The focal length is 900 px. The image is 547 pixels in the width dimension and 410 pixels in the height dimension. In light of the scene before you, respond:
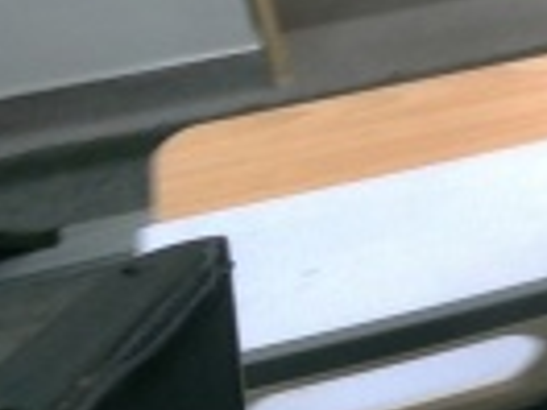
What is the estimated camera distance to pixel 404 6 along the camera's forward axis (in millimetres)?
1687

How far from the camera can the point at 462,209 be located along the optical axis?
389 millimetres

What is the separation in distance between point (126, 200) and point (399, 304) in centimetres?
110.5

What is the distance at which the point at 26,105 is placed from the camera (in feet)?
5.16

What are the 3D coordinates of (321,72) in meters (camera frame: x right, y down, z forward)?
(0.087, -0.227, 1.580)

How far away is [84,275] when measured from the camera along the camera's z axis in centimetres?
132.9

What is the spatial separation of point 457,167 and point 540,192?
0.04 metres

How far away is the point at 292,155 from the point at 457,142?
0.278ft

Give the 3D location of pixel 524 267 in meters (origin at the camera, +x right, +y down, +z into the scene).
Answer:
(0.101, 0.025, 0.356)

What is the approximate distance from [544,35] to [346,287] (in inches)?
51.15

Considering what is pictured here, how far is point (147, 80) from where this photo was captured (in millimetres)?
1563

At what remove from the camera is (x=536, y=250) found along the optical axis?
361mm

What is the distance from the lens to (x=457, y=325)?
9.32 inches

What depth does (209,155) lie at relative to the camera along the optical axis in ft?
1.60

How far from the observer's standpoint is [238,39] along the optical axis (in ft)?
5.00

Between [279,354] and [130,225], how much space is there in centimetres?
115.1

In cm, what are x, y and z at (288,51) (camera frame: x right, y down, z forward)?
(3.3, -27.1, 164.7)
